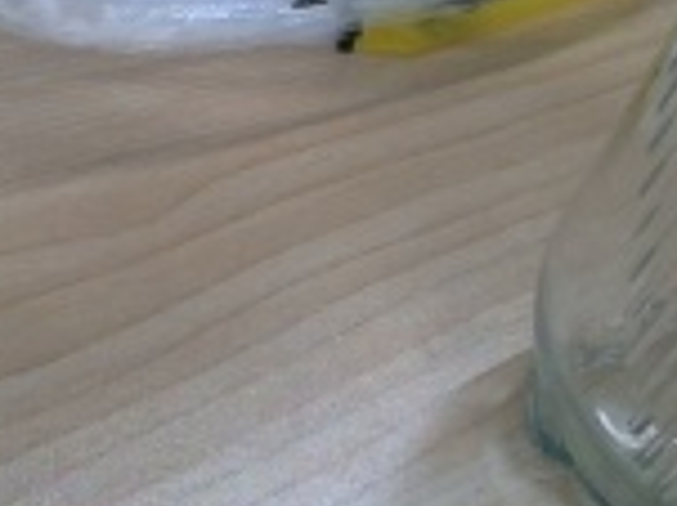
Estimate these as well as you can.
> Given 400 mm, is point x=266, y=6 nearer the camera than that? Answer yes or no.
Yes
> Which of these is closer to the viewer: point x=656, y=467 or point x=60, y=338?
point x=656, y=467
> I'm trying to figure out if point x=280, y=338 or point x=334, y=78 is closer to the camera. Which?
point x=280, y=338
> Out of point x=598, y=329 and point x=468, y=503, which is closer in?
point x=598, y=329
> Please compute the straight-line distance between point x=334, y=78 and point x=60, y=338. Measure in millimeters. Leave out the unit.
104
> Measure how far point x=266, y=6 and point x=468, y=503 are from each other. Measure in millimeters. Leave out the unit.
116
> Q: distance between point x=280, y=338 and point x=656, y=467 (millimeters)? Leave out the unit.
68
